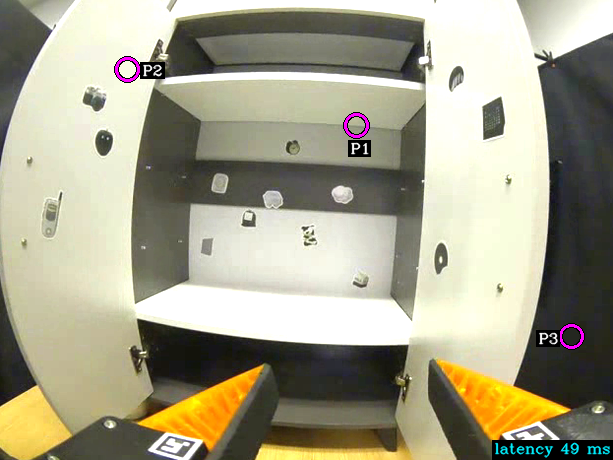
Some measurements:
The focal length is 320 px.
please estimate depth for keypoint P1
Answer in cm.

72.5 cm.

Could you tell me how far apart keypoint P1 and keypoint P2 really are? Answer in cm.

54.3 cm.

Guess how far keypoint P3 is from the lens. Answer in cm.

71.7 cm.

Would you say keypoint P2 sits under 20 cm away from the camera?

No.

